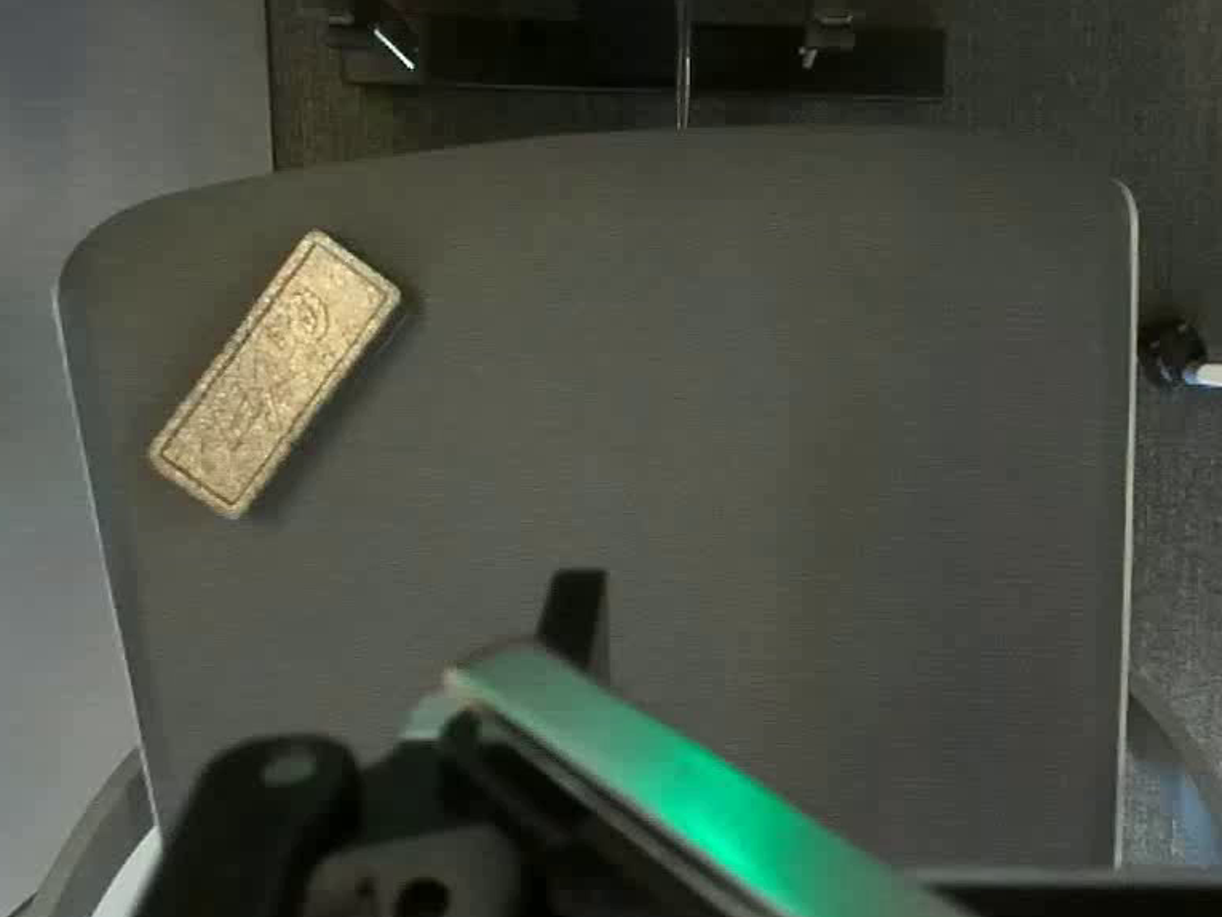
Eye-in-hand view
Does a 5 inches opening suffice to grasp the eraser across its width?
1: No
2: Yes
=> 2
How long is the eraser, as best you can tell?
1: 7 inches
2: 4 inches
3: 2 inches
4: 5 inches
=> 4
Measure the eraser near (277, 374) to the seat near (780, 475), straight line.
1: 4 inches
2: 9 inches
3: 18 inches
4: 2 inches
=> 2
